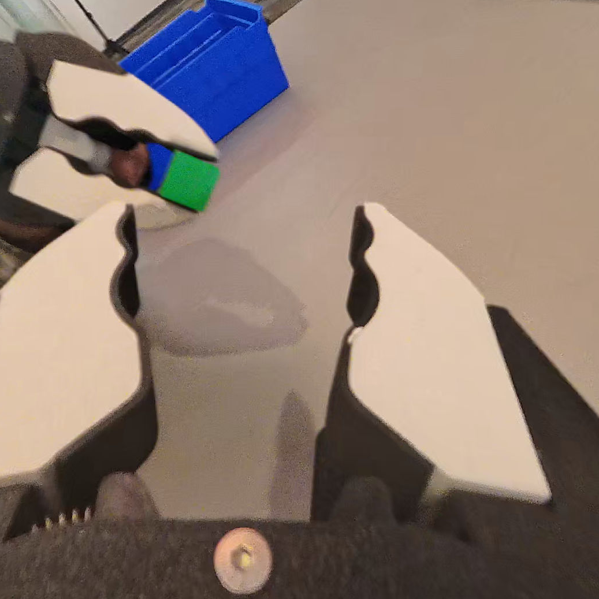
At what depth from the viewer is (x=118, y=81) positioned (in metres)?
0.193

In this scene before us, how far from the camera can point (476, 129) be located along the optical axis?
37.8 centimetres

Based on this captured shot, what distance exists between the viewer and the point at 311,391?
0.311 metres

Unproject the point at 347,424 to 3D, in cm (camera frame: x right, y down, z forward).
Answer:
(0.7, 1.8, 7.6)

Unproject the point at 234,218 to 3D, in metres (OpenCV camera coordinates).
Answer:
(-0.068, -0.084, 0.454)

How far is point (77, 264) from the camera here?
9.4 cm

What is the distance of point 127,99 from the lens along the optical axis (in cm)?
19.3

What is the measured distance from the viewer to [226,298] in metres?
0.393

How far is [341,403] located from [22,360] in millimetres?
52

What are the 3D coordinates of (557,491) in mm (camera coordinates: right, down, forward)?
(32, 24, 68)

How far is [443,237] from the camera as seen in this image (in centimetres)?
33.3

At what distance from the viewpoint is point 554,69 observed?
0.377 metres

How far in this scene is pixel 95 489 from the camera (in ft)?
0.224
